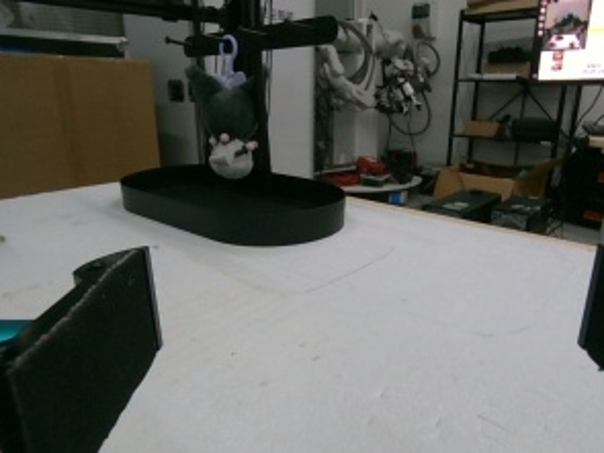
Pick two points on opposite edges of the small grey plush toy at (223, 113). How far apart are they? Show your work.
Actual span ≈ 10.9 cm
Opposite edges: (220, 79), (230, 177)
Apparent span = √((230 - 220)² + (177 - 79)²) = 99 px
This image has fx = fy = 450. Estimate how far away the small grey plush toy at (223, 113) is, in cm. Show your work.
Depth = focal length × actual span / apparent span = 450 × 10.9 / 99 = 49.5 cm
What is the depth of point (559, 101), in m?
2.69
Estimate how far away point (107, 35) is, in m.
2.18
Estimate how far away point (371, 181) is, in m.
3.10
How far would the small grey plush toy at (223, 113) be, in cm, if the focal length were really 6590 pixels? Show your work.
Depth = focal length × actual span / apparent span = 6590 × 10.9 / 99 = 725.6 cm
